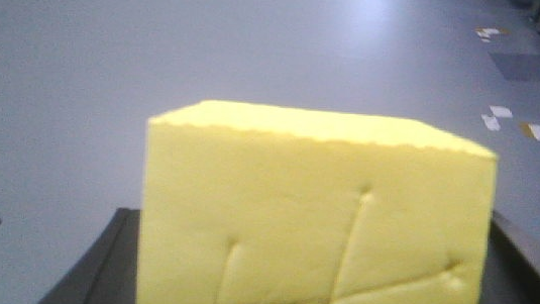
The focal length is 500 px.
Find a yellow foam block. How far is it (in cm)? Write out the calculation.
Pixel: (309, 236)
Opposite edges: (140, 228), (483, 257)
Size in the image = sqrt((483 - 140)^2 + (257 - 228)^2) = 344 px
True size ≈ 6.1 cm
Depth = focal length * true size / size in the image = 500 * 6.1 / 344 = 8.9 cm
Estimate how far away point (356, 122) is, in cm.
9.3
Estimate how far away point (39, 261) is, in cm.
114.5
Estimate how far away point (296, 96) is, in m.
1.649
